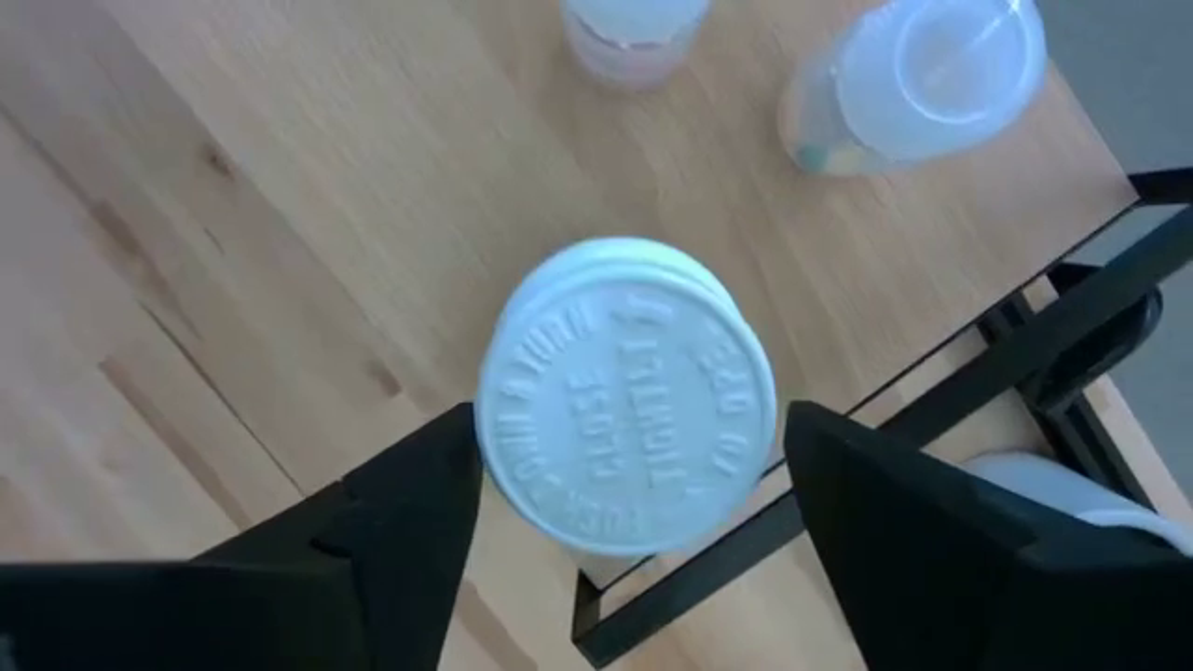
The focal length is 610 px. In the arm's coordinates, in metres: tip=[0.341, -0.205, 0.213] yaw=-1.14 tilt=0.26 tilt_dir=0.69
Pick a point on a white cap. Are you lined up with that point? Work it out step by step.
White cap: at (627, 390)
Where the gripper would land: (651, 432)
Gap right in the picture ≈ -0.004 m
Gap up in the picture ≈ 0.012 m
Picture right, in the arm's axes = (cos(yaw), sin(yaw)) = (cos(-1.14), sin(-1.14)) = (0.418, -0.909)
Picture up, in the arm's axes = (-sin(yaw), cos(yaw)) = (0.909, 0.418)
Move = gap right × picture right + gap up × picture up = -0.004 × (0.418, -0.909) + 0.012 × (0.909, 0.418) = (0.009, 0.009) m
Goal = tip + move = (0.341, -0.205) + (0.009, 0.009) = (0.350, -0.196) m
Length of the move = √(0.009² + 0.009²) = 0.013 m
Lined up (within 0.02 m)? 0.013 < 0.02, so yes
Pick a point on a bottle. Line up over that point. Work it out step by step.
Bottle: at (925, 77)
Where the gripper would land: (651, 432)
Gap right in the picture ≈ 0.050 m
Gap up in the picture ≈ 0.065 m
Picture right, in the arm's axes = (cos(yaw), sin(yaw)) = (cos(-1.14), sin(-1.14)) = (0.418, -0.909)
Picture up, in the arm's axes = (-sin(yaw), cos(yaw)) = (0.909, 0.418)
Move = gap right × picture right + gap up × picture up = 0.050 × (0.418, -0.909) + 0.065 × (0.909, 0.418) = (0.080, -0.018) m
Goal = tip + move = (0.341, -0.205) + (0.080, -0.018) = (0.421, -0.223) m
Length of the move = √(0.080² + (-0.018)²) = 0.082 m
Already lined up (within 0.02 m)? 0.082 ≥ 0.02, so no
